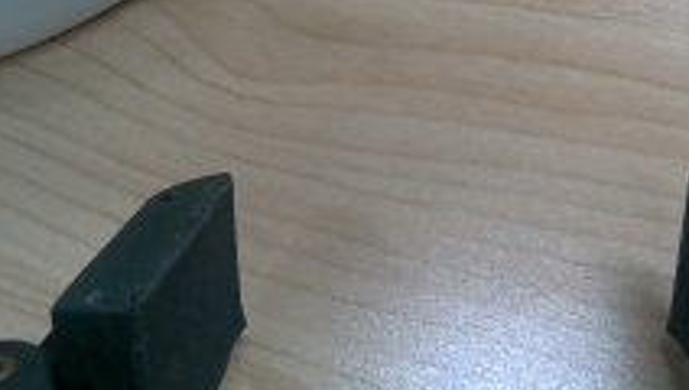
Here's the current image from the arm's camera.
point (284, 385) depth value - 10.8 centimetres
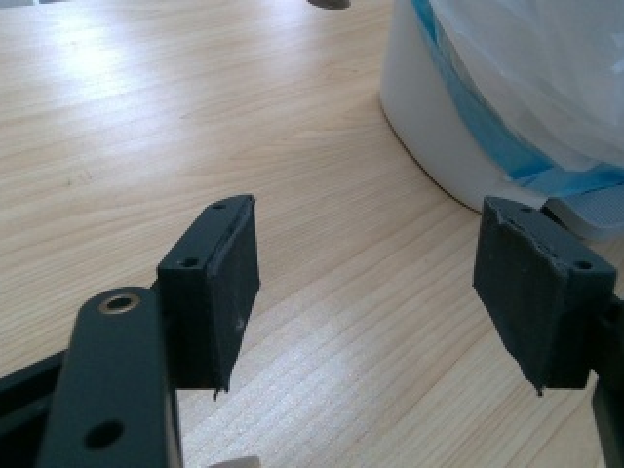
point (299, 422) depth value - 17.4 centimetres
